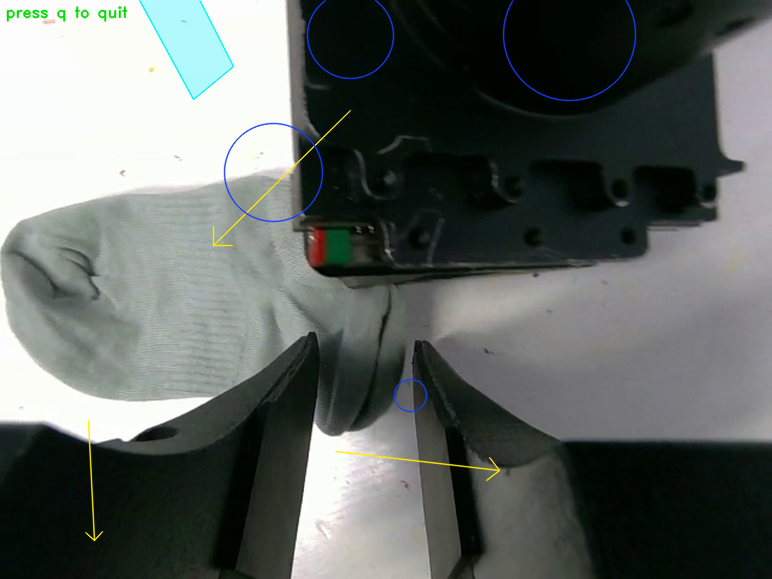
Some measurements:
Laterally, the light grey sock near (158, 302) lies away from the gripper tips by 0.081 metres to the left.
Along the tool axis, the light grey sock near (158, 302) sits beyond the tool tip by 0.030 metres.
